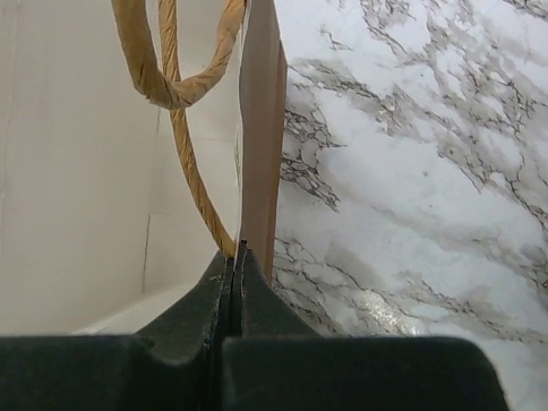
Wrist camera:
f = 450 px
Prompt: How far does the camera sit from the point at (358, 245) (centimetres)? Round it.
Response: roughly 38 cm

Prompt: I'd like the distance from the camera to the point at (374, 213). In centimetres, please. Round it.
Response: roughly 38 cm

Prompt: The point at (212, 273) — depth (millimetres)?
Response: roughly 118 mm

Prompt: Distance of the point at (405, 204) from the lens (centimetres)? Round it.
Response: roughly 38 cm

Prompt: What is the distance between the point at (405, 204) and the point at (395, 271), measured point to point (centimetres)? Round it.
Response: roughly 6 cm

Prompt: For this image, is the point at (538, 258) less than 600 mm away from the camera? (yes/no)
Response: yes

